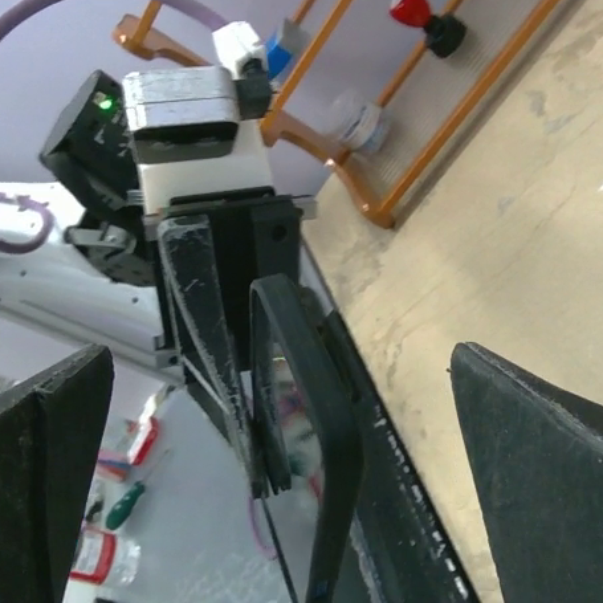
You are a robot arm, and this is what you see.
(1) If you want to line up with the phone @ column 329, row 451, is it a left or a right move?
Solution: Right
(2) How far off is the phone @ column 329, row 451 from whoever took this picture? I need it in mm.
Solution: Roughly 150 millimeters
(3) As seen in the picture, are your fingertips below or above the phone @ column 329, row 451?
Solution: Above
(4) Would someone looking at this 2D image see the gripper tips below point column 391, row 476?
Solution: No
